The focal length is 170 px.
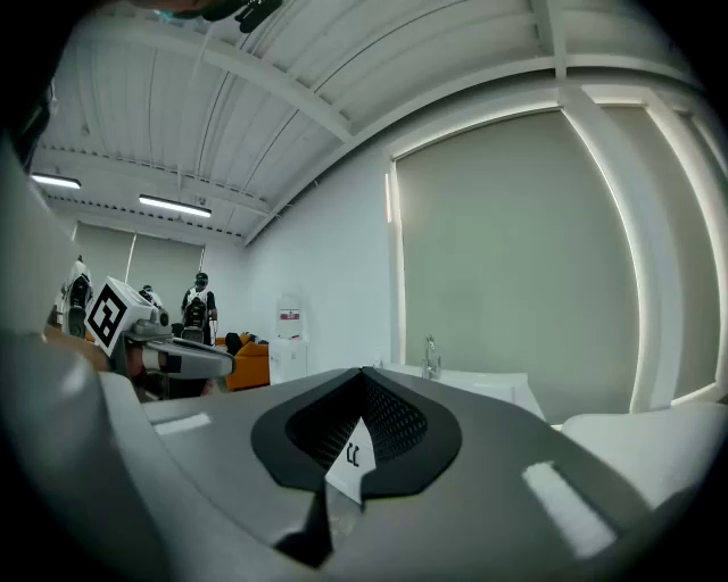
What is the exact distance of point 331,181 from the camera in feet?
5.648

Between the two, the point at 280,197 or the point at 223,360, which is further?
the point at 280,197

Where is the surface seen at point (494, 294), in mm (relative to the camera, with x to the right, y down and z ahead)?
(731, 51, 848)

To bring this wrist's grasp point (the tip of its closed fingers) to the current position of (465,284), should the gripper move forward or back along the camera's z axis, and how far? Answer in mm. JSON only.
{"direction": "forward", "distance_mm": 849}

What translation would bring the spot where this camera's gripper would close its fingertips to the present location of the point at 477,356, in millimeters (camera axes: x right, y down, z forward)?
(654, 358, 752)

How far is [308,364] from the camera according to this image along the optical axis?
159.2cm

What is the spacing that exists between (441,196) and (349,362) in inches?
55.79

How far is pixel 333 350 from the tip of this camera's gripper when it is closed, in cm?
138.8

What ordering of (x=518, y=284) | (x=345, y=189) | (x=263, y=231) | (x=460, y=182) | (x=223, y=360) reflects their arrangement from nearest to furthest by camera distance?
(x=223, y=360)
(x=518, y=284)
(x=460, y=182)
(x=345, y=189)
(x=263, y=231)

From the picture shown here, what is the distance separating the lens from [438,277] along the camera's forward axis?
42.10 inches

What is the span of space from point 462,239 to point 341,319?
1.057m

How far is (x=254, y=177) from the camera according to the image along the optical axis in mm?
1856

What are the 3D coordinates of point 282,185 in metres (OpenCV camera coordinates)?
(-1.189, -1.428, 2.097)

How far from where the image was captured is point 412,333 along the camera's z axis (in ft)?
3.718

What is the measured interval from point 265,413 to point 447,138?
178.8 centimetres

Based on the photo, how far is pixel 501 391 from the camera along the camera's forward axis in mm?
592

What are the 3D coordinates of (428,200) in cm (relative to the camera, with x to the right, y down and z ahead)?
(46.4, -64.1, 116.7)

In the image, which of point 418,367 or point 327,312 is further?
point 327,312

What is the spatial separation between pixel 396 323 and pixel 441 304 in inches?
12.82

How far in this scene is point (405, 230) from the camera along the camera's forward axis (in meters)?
1.270

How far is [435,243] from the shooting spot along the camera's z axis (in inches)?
43.64

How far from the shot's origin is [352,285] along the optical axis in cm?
132.5

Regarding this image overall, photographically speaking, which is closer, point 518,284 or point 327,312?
point 518,284

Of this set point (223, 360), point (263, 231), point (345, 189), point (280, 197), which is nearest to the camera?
point (223, 360)

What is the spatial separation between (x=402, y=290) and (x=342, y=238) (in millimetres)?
691

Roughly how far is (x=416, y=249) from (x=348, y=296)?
625 mm

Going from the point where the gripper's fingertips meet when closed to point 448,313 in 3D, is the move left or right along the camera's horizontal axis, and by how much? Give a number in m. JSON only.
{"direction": "right", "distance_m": 0.520}
